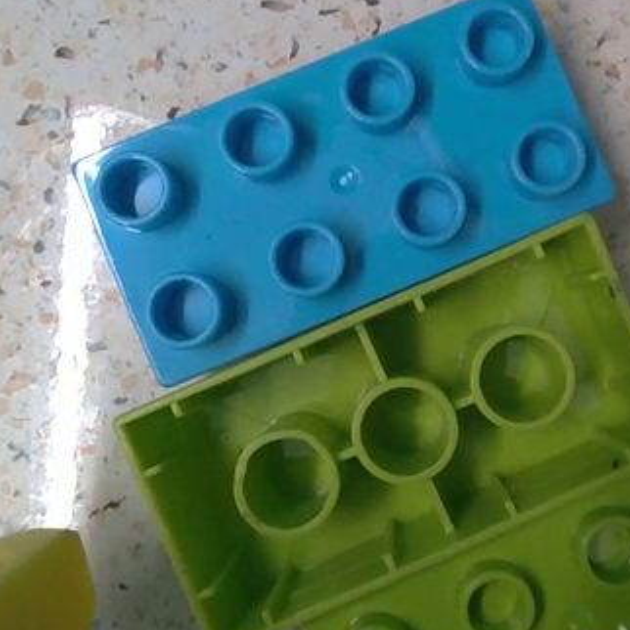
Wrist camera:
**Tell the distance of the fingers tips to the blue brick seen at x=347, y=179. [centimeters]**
4.9 cm

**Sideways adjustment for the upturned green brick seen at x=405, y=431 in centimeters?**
Left by 0.4 cm

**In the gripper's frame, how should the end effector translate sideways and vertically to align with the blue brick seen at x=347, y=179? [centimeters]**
Left by 1.1 cm, up by 4.1 cm

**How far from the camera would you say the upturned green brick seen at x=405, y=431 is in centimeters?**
10.1 cm

